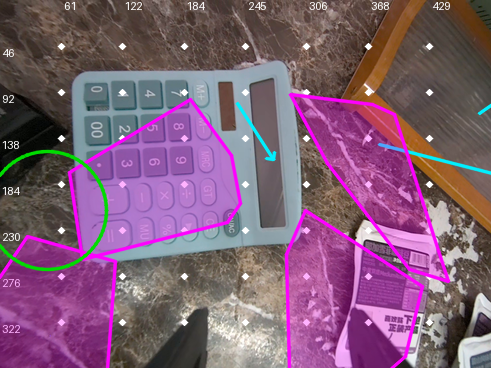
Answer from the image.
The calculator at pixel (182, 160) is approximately 14.3 centimeters in width.
